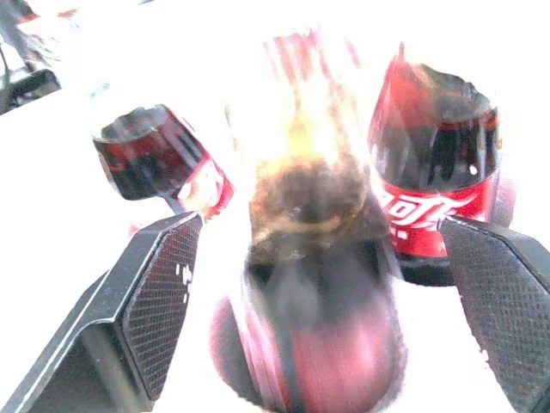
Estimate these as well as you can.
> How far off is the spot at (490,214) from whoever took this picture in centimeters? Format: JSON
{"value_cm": 13.6}
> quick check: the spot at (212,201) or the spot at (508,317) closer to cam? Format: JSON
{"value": "spot at (508,317)"}
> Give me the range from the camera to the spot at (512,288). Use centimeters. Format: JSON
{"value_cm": 6.9}
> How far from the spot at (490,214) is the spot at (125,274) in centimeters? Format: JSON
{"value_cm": 13.7}
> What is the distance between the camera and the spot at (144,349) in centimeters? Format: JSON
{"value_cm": 6.4}
